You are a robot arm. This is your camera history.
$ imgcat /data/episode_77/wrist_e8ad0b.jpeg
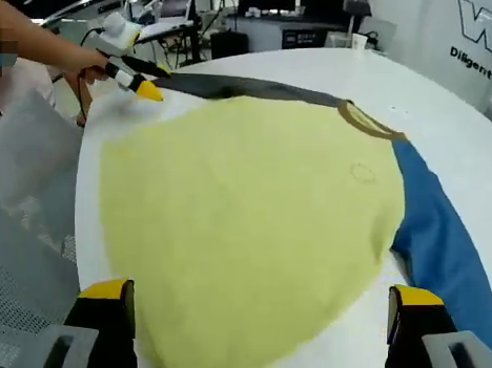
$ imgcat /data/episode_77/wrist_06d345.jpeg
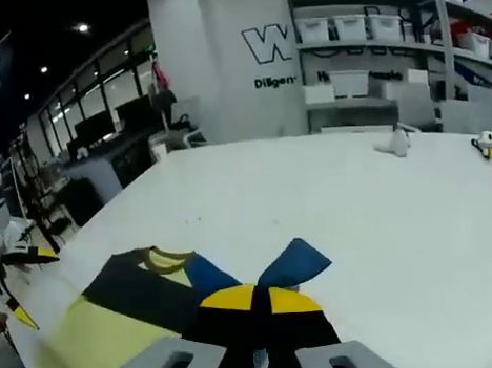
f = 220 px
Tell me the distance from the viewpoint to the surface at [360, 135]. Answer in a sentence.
From the viewpoint of this photo, the surface at [360, 135] is 844 millimetres away.
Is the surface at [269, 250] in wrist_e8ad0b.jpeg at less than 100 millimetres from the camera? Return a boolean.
False
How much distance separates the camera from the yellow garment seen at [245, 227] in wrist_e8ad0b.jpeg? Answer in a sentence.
Looking through the camera, the yellow garment seen at [245, 227] in wrist_e8ad0b.jpeg is about 206 millimetres away.
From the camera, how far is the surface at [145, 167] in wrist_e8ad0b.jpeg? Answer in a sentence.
The surface at [145, 167] in wrist_e8ad0b.jpeg sits 271 millimetres from the camera.
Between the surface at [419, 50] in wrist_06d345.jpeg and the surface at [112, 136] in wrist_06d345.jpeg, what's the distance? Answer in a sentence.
The straight-line distance between the surface at [419, 50] in wrist_06d345.jpeg and the surface at [112, 136] in wrist_06d345.jpeg is 4116 millimetres.
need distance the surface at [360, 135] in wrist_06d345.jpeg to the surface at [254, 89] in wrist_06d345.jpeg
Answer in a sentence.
From the surface at [360, 135] in wrist_06d345.jpeg to the surface at [254, 89] in wrist_06d345.jpeg it is 1900 millimetres.
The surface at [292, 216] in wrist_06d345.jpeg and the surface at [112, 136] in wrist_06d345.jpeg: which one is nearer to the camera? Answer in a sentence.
From the camera's viewpoint, the closer of the surface at [292, 216] in wrist_06d345.jpeg and the surface at [112, 136] in wrist_06d345.jpeg is the surface at [292, 216] in wrist_06d345.jpeg.
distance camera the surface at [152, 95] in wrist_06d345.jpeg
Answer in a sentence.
The surface at [152, 95] in wrist_06d345.jpeg sits 2397 millimetres from the camera.
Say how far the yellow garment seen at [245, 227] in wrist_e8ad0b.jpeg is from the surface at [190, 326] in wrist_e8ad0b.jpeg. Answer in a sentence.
Measured in 3D, the distance from the yellow garment seen at [245, 227] in wrist_e8ad0b.jpeg to the surface at [190, 326] in wrist_e8ad0b.jpeg is 104 millimetres.
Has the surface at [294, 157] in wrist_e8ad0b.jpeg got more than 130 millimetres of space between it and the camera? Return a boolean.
True
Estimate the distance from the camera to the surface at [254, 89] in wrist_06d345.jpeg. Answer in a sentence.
From the lens, the surface at [254, 89] in wrist_06d345.jpeg is about 2460 millimetres away.
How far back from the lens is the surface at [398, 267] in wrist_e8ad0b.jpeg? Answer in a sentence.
The estimated depth of the surface at [398, 267] in wrist_e8ad0b.jpeg from the camera is 163 millimetres.
